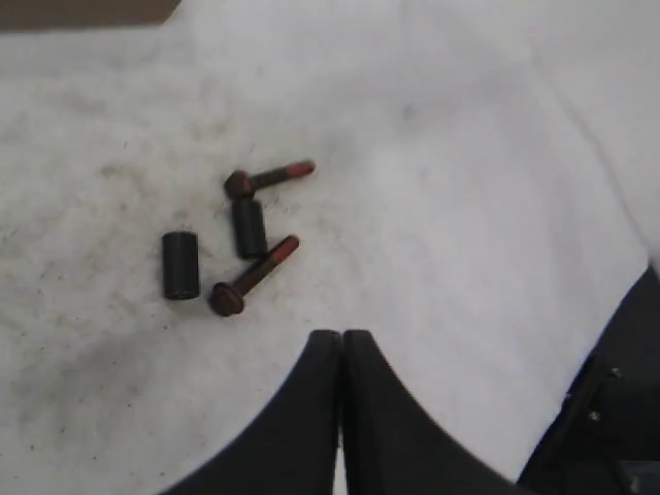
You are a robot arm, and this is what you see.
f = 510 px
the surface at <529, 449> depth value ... 0.384m
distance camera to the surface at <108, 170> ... 0.266m
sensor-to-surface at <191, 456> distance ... 0.239m
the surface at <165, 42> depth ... 0.322m
